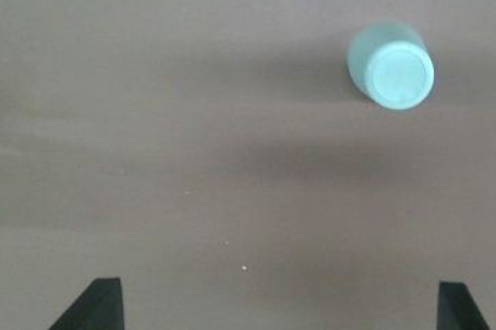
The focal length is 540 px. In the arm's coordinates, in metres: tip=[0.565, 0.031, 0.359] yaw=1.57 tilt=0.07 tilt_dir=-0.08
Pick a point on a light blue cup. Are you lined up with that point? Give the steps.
Light blue cup: pixel (390, 62)
Spot straight below the gripper: (308, 91)
Error right in the image ~ 0.067 m
Error up in the image ~ 0.037 m
Image right, in the arm's axes = (cos(yaw), sin(yaw)) = (cos(1.57), sin(1.57)) = (0.001, 1.000)
Image up, in the arm's axes = (-sin(yaw), cos(yaw)) = (-1.000, 0.001)
Move = error right * image right + error up * image up = 0.067 * (0.001, 1.000) + 0.037 * (-1.000, 0.001) = (-0.037, 0.067) m
New position = tip + move = (0.565, 0.031) + (-0.037, 0.067) = (0.528, 0.098) m
Distance to move = sqrt((-0.037)**2 + 0.067**2) = 0.077 m
Lined up (within 0.02 m)? 0.077 >= 0.02, so no
